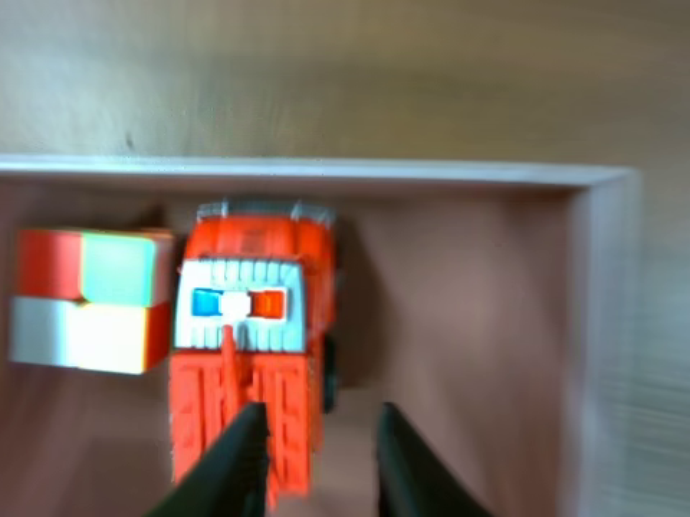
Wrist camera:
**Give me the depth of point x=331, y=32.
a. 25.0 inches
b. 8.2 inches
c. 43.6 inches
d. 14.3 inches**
b

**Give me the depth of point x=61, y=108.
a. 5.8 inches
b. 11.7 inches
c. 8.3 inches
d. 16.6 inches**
c

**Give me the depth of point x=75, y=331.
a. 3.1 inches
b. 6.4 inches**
b

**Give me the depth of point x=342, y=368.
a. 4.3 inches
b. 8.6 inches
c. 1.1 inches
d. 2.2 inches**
b

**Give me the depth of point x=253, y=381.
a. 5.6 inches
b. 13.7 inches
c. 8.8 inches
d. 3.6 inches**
a

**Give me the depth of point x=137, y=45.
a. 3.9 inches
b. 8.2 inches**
b

